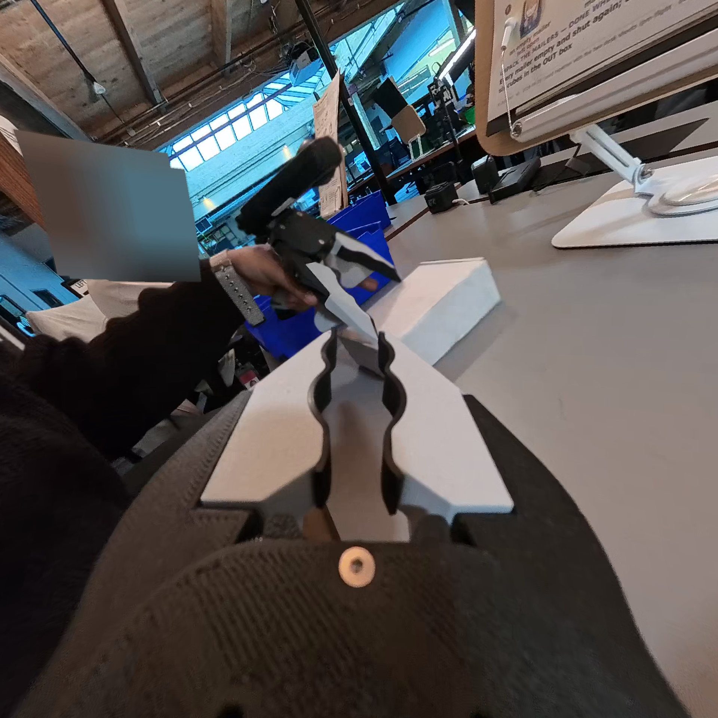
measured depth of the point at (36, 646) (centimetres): 17.1
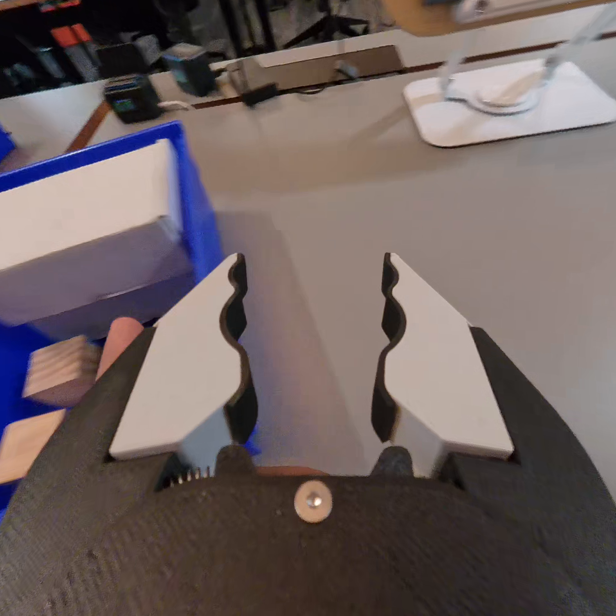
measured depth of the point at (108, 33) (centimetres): 150.6
